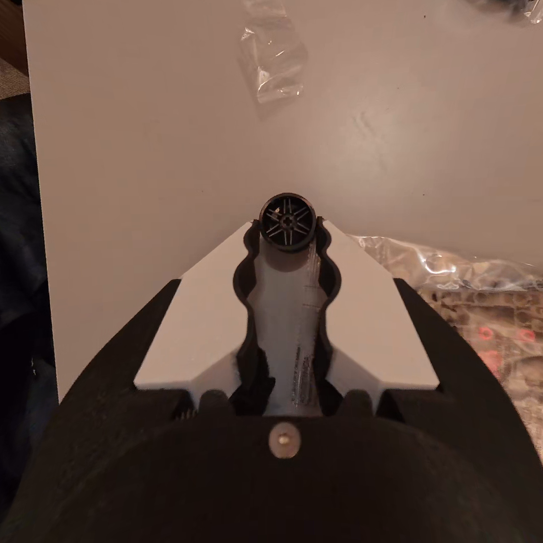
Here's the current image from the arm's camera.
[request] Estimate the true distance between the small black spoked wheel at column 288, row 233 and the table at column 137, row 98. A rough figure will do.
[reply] 0.15 meters.
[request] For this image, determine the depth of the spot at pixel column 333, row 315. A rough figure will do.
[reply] 0.08 meters.
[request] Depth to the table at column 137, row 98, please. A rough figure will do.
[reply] 0.19 meters.
